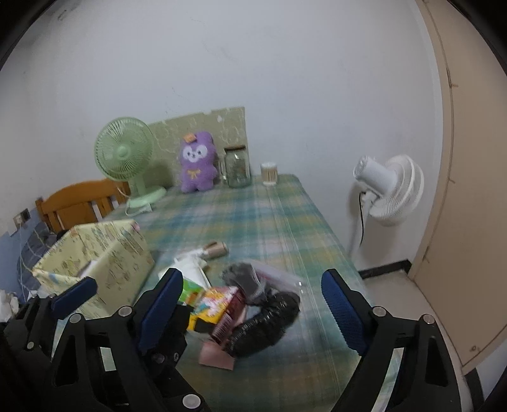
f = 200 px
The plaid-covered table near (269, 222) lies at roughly 439 millimetres from the camera.
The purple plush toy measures 142 millimetres across.
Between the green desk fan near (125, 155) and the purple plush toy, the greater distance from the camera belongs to the purple plush toy.
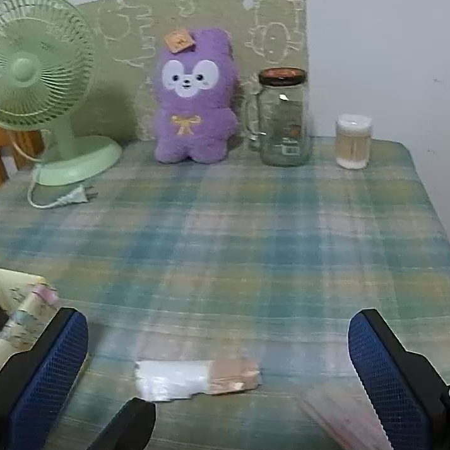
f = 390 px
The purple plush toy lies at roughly 583 millimetres from the camera.
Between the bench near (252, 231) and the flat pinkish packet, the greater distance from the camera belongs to the bench.
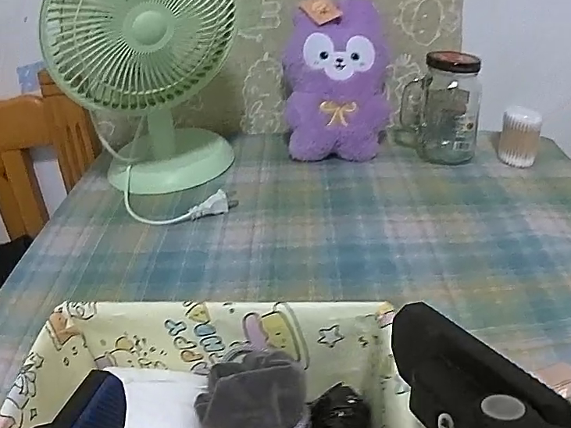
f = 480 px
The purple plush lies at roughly 580 millimetres from the camera.
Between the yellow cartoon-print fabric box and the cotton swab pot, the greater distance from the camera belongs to the cotton swab pot.
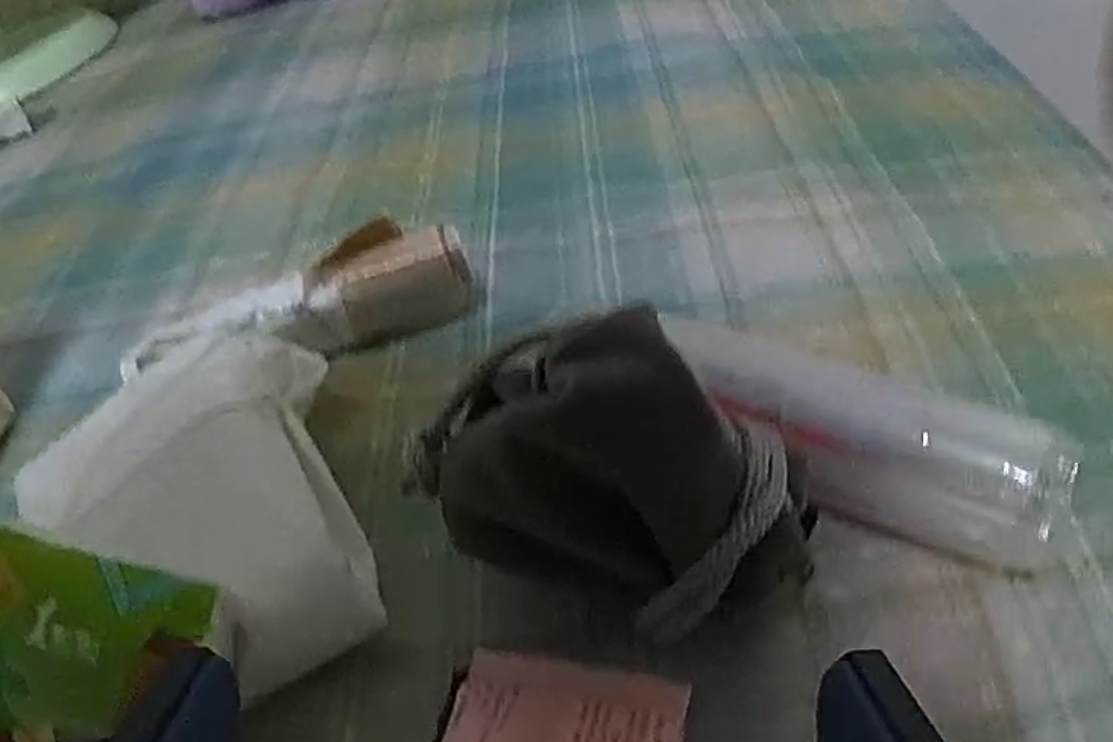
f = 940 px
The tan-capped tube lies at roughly 229 millimetres from the camera.
